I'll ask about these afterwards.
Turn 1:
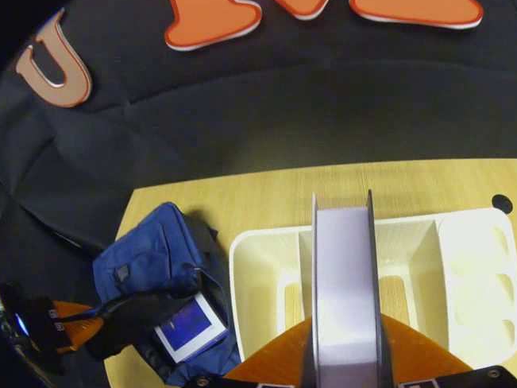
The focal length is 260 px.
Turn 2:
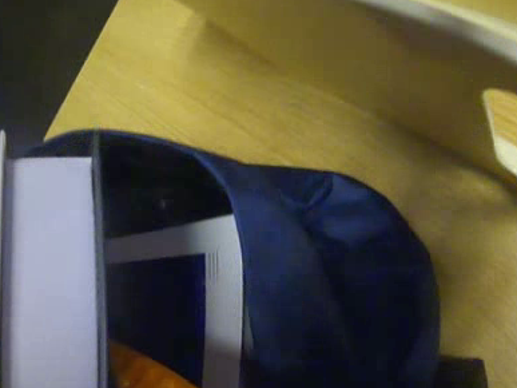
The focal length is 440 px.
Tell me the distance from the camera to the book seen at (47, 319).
roughly 9.6 cm

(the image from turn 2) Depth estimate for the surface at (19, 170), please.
roughly 10.7 cm

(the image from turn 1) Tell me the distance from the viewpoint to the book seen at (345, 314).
roughly 9.6 cm

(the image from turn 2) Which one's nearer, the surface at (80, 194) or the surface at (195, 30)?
the surface at (80, 194)

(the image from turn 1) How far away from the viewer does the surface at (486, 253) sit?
roughly 19.4 cm

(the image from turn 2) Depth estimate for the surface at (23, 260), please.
roughly 9.9 cm

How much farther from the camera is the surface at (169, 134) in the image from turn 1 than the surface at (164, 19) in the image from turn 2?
8.8 cm

